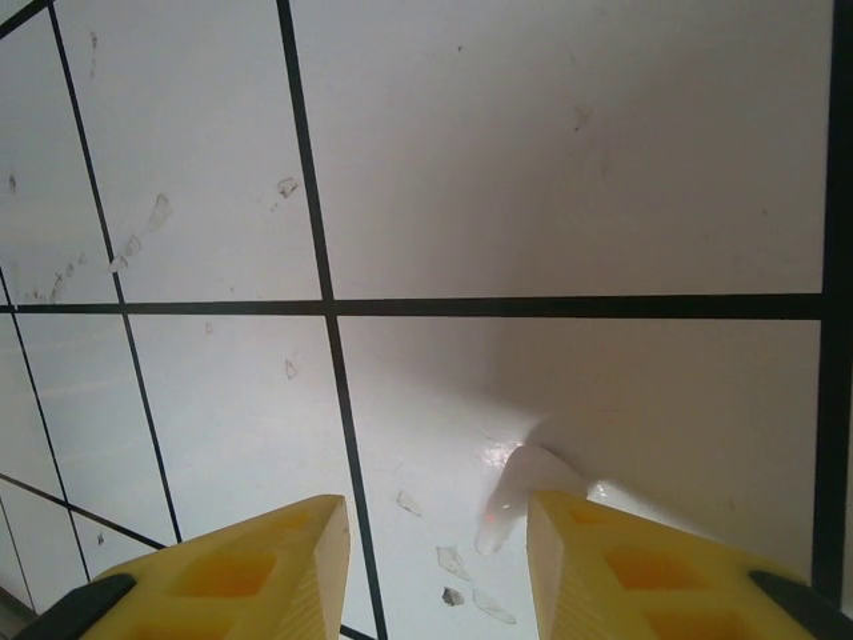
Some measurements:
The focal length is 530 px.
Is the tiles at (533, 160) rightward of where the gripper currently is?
Yes.
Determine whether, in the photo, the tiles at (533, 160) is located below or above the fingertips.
Above.
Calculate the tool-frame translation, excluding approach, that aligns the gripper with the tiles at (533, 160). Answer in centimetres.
Right 1.7 centimetres, up 5.7 centimetres.
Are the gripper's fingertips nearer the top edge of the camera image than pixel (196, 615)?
Yes.
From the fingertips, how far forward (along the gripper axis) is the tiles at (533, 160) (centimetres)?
Approx. 2.9 centimetres.
